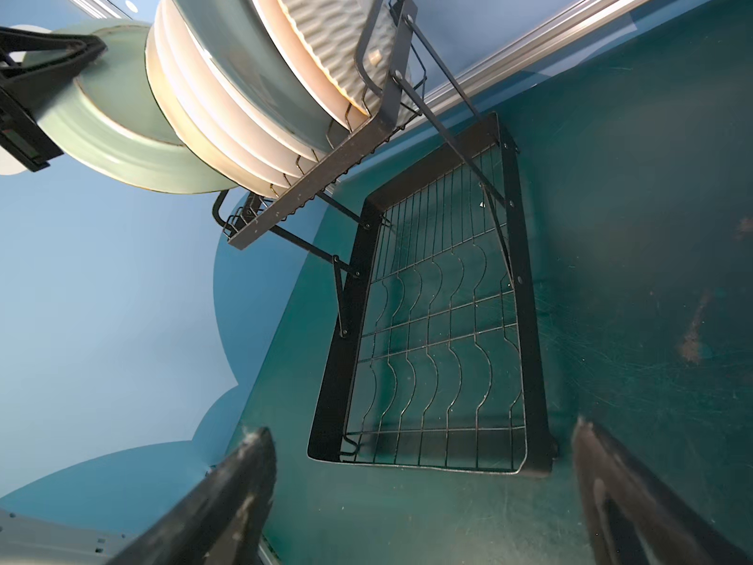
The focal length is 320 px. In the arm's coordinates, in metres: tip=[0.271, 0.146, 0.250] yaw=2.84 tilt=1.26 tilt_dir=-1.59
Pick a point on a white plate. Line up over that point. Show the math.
White plate: pixel (175, 52)
Going straight down, the gripper lands at: (622, 497)
Gap right in the image ≈ -0.121 m
Gap up in the image ≈ 0.236 m
Image right, in the arm's axes = (cos(yaw), sin(yaw)) = (cos(2.84), sin(2.84)) = (-0.955, 0.297)
Image up, in the arm's axes = (-sin(yaw), cos(yaw)) = (-0.297, -0.955)
Move = gap right * image right + gap up * image up = -0.121 * (-0.955, 0.297) + 0.236 * (-0.297, -0.955) = (0.045, -0.261) m
New position = tip + move = (0.271, 0.146) + (0.045, -0.261) = (0.316, -0.115) m
Distance to move = sqrt(0.045^2 + (-0.261)^2) = 0.265 m
Lined up already (within 0.02 m)? 0.265 >= 0.02, so no
